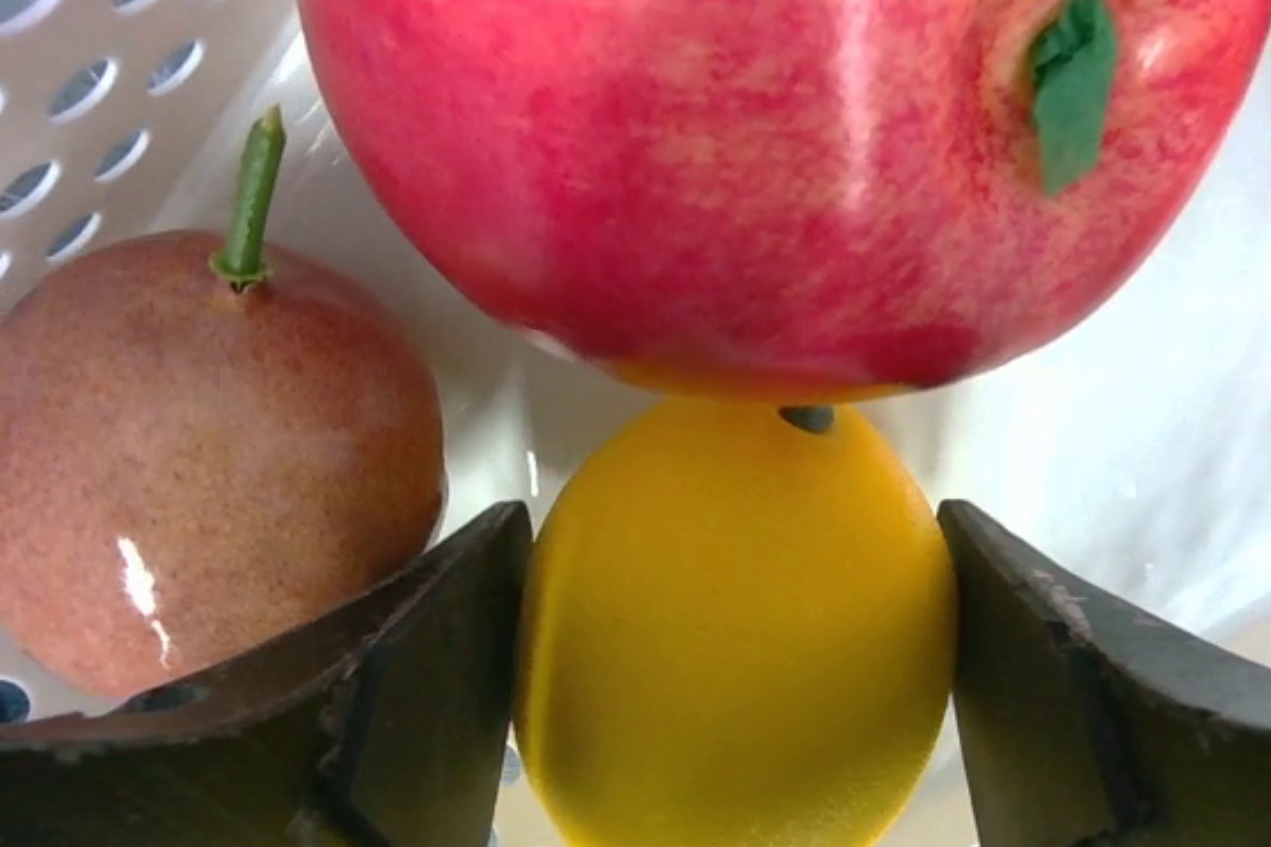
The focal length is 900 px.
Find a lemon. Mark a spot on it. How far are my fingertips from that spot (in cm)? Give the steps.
Where the fingertips would meet: pixel (732, 517), depth ≈ 14.9 cm
Lemon: pixel (740, 630), depth ≈ 10.1 cm
Forward = object depth − fingertip depth = 10.1 − 14.9 = -4.8 cm
Right of the fingertips ≈ 0.2 cm
Down from the fingertips ≈ 0.7 cm
Total distance = √(forward² + right² + down²) = √((-4.8)² + 0.2² + 0.7²) = 4.9 cm
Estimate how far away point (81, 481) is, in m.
0.094
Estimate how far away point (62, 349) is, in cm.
9.5
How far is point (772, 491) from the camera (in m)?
0.106
